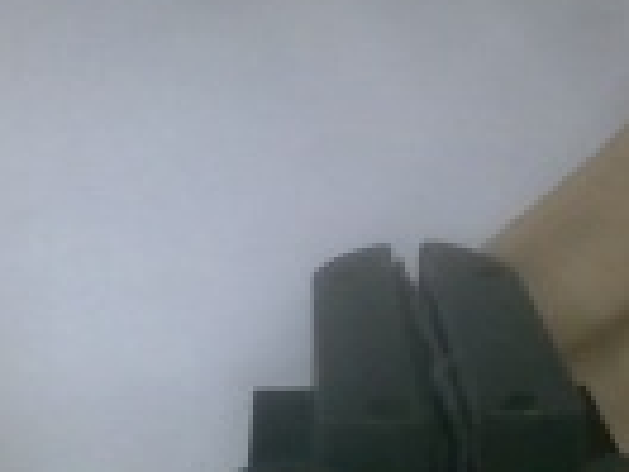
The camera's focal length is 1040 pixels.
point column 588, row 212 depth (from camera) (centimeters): 11.4
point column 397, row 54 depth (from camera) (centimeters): 15.3
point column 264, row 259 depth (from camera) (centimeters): 13.6
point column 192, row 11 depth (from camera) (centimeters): 16.2
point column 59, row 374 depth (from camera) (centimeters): 13.0
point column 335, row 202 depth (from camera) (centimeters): 13.9
